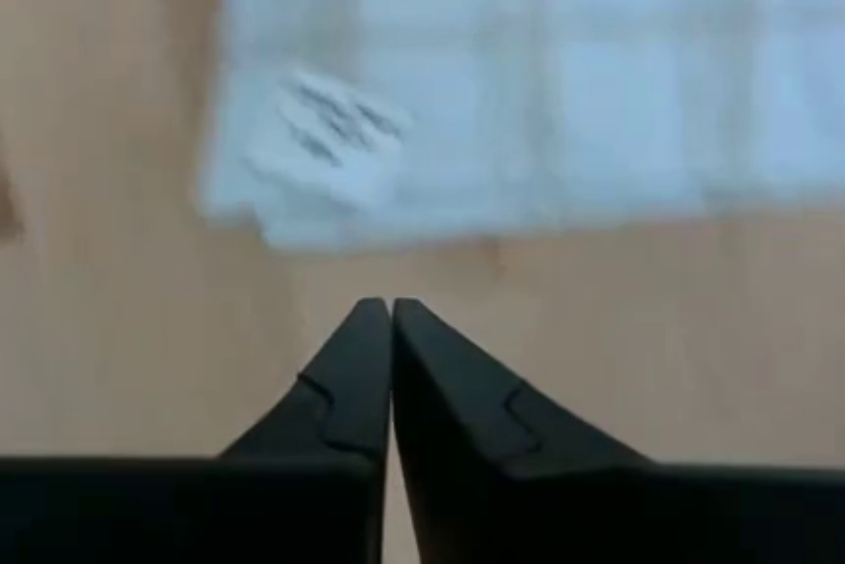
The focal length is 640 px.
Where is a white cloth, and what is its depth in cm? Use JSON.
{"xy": [652, 28], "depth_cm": 20.8}
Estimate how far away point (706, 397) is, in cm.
23.6
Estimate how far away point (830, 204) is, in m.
0.221
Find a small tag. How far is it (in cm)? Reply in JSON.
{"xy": [327, 142], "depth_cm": 22.0}
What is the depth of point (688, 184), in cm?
21.6
